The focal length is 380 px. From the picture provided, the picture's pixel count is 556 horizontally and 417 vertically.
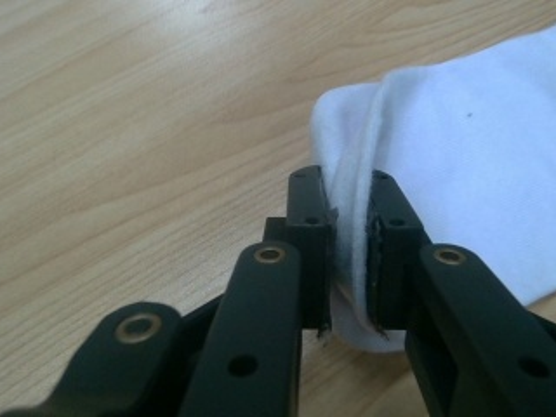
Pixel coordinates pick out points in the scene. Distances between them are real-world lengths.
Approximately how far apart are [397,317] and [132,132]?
0.116m

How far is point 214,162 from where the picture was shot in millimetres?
137

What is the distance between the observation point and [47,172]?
0.479ft

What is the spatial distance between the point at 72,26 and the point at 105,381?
0.171 meters

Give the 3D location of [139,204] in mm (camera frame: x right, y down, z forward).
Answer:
(-47, -2, 136)

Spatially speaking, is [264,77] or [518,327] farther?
[264,77]

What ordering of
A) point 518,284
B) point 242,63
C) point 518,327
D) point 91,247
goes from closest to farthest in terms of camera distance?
point 518,327 < point 518,284 < point 91,247 < point 242,63

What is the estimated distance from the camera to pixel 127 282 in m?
0.126

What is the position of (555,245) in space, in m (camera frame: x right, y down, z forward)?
(0.074, 0.010, 0.093)

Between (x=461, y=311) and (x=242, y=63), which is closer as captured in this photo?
(x=461, y=311)

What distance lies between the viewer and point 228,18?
0.162 metres

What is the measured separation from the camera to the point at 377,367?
105mm

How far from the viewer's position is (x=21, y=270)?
133mm

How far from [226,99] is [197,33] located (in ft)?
0.125

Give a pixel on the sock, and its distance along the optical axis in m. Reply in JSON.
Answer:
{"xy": [508, 155], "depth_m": 0.106}

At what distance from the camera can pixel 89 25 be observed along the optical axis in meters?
0.172

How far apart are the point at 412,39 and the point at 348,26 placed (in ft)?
0.087

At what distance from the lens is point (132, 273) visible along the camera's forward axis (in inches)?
4.98
